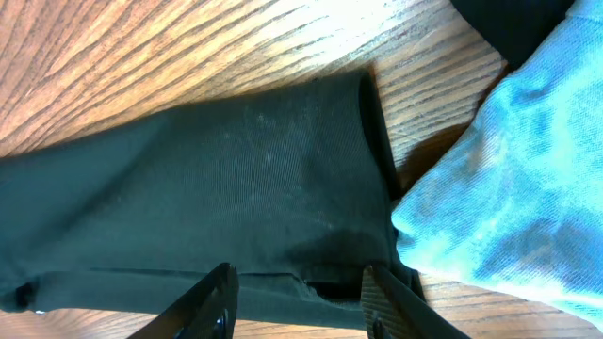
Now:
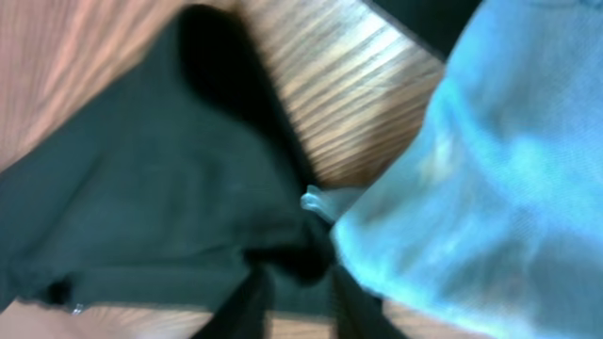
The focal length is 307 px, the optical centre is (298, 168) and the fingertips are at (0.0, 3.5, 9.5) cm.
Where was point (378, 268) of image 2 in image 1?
[432, 246]
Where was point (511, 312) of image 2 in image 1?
[545, 273]
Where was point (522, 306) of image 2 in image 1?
[553, 267]
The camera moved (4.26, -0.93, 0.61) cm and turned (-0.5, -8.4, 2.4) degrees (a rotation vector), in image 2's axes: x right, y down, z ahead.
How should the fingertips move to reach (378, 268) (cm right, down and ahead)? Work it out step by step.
Match in image 1: (432, 246)
Lens distortion: small
Corrected for the turn = (432, 246) rotated by (0.5, 8.4, -2.4) degrees = (493, 242)
Parallax in x = 493 − 378 = 115 px
Pixels from centre = 493 − 298 = 195 px
Depth = (focal length × move right − pixels from centre × move ahead) ÷ parallax = (307 × 4.26 − 195 × 0.61) ÷ 115 = (1307.82 − 118.95) ÷ 115 = 1188.87 ÷ 115 = 10.3 cm
Right of the camera = (x − centre x) × depth ÷ focal length = (378 − 298) × 10.3 ÷ 307 = 2.7 cm
Down from the camera = (y − centre y) × depth ÷ focal length = (268 − 168) × 10.3 ÷ 307 = 3.4 cm
From the fingertips = (right, down, depth) − fingertips = (2.7, 3.4, 10.3) − (0.0, 3.5, 9.5) = (2.7, -0.1, 0.8) cm
Between the fingers? maybe
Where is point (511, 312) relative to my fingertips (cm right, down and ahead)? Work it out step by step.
Match in image 1: (545, 273)
Lens distortion: small
Corrected for the turn = (545, 273) rotated by (0.5, 8.4, -2.4) degrees = (634, 272)
Parallax in x = 634 − 511 = 123 px
Pixels from centre = 634 − 298 = 336 px
Depth = (focal length × move right − pixels from centre × move ahead) ÷ parallax = (307 × 4.26 − 336 × 0.61) ÷ 123 = (1307.82 − 204.96) ÷ 123 = 1102.86 ÷ 123 = 9.0 cm
Right of the camera = (x − centre x) × depth ÷ focal length = (511 − 298) × 9.0 ÷ 307 = 6.2 cm
Down from the camera = (y − centre y) × depth ÷ focal length = (312 − 168) × 9.0 ÷ 307 = 4.2 cm
From the fingertips = (right, down, depth) − fingertips = (6.2, 4.2, 9.0) − (0.0, 3.5, 9.5) = (6.2, 0.7, -0.5) cm
Between the fingers? no
